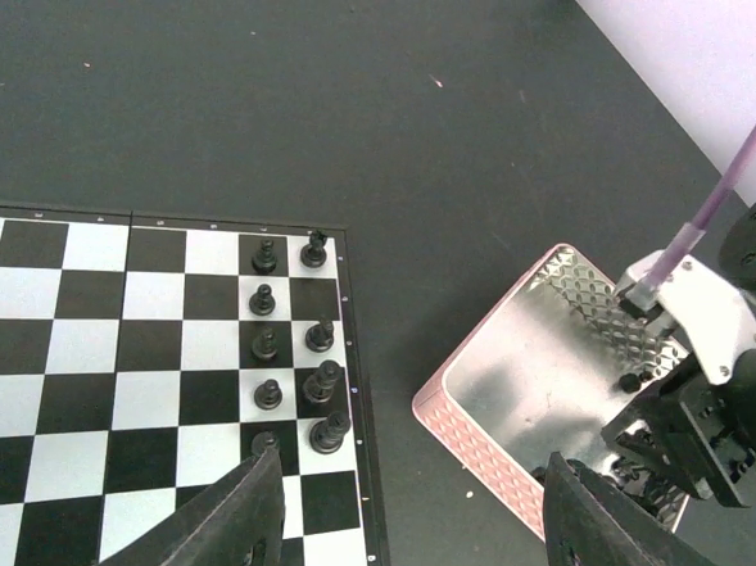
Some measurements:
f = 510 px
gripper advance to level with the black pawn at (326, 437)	0.151 m
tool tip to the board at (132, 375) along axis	0.156 m
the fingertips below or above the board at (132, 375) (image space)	below
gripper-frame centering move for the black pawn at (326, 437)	left 0.051 m, down 0.114 m
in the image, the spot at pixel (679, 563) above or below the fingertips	below
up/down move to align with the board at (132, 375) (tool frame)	down 0.078 m
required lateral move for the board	left
